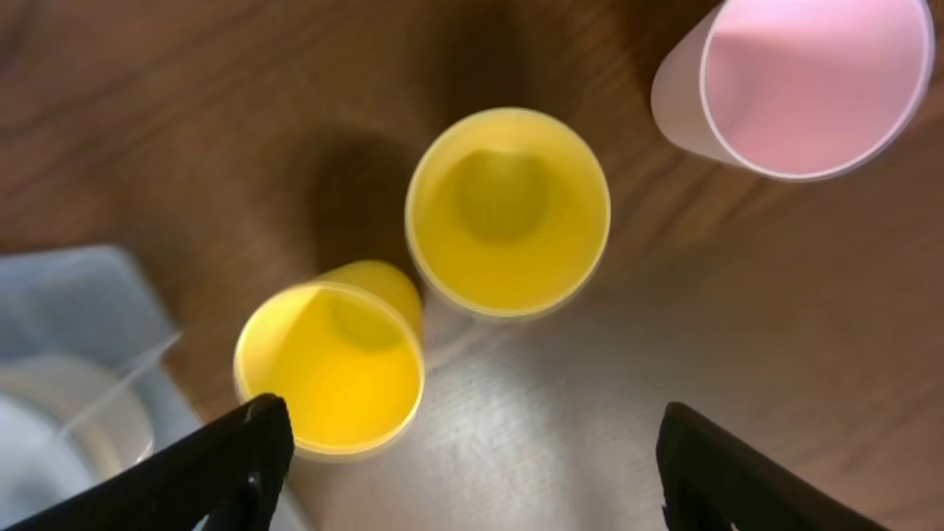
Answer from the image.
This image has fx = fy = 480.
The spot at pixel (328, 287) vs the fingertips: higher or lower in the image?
The spot at pixel (328, 287) is higher in the image.
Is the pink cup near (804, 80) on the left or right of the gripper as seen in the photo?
Right!
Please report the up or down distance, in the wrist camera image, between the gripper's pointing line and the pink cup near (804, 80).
0.058m up in the wrist view.
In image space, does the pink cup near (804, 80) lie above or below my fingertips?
In the image, the pink cup near (804, 80) is above the fingertips.
